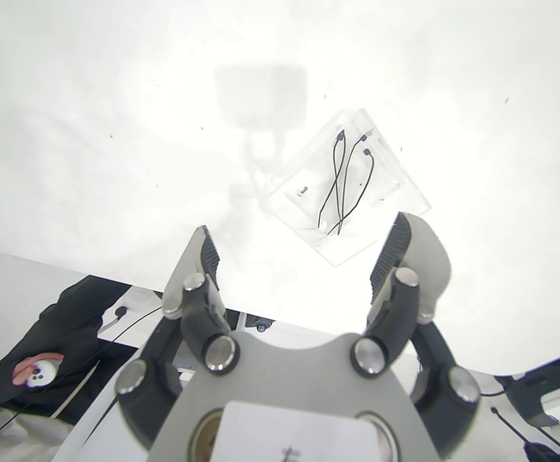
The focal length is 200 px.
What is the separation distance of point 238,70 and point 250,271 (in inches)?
7.83

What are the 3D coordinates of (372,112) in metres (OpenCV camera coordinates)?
(0.059, -0.080, 0.150)

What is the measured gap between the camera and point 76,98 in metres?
0.149

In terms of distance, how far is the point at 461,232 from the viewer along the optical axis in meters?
0.204

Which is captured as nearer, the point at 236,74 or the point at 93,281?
the point at 236,74

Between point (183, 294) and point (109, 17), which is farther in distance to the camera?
point (109, 17)

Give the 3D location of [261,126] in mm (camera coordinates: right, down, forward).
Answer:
(-28, -72, 156)

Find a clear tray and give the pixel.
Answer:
[387, 153]

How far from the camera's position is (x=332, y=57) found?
13.4cm

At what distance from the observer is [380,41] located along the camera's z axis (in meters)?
0.130

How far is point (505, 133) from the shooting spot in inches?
6.15

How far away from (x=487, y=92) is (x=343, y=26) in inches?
4.54

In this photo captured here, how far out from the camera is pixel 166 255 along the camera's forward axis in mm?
227

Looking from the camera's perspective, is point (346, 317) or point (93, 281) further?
point (93, 281)

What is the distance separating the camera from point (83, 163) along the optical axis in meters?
0.174

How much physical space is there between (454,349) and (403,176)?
1.096 feet

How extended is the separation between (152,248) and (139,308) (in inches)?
61.47

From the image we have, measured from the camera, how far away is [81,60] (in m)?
0.137
